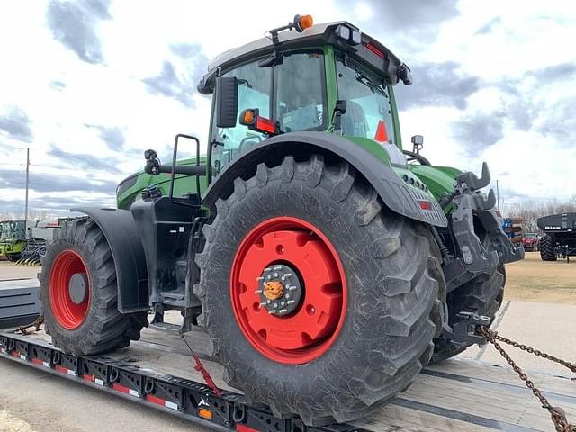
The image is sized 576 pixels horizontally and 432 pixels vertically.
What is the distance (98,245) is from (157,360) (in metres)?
1.25

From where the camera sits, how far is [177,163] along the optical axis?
5117 millimetres

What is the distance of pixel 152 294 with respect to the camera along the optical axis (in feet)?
13.0

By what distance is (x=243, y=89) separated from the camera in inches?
155

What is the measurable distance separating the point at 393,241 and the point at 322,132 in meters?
0.99

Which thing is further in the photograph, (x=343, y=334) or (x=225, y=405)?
(x=225, y=405)

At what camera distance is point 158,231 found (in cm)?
407

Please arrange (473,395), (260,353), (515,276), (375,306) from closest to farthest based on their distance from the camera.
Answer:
(375,306)
(260,353)
(473,395)
(515,276)

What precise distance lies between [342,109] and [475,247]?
1377 mm

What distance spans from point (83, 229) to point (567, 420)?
426 cm

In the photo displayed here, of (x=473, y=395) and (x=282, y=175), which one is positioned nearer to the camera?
(x=282, y=175)

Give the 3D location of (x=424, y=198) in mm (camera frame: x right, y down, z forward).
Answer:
(826, -106, 2758)

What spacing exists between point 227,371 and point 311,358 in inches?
27.1

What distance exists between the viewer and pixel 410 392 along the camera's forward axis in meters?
3.50

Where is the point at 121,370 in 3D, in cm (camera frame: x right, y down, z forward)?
(-148, 138, 406)

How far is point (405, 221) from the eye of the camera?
2617 millimetres

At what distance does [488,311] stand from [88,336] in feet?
12.3

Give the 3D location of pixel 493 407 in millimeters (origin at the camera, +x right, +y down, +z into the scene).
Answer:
(1442, 1341, 3189)

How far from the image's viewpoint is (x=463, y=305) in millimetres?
4102

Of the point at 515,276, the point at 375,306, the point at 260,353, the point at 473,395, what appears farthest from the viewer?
the point at 515,276

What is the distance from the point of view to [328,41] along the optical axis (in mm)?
3451

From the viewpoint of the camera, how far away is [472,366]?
166 inches

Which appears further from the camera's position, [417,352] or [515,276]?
[515,276]
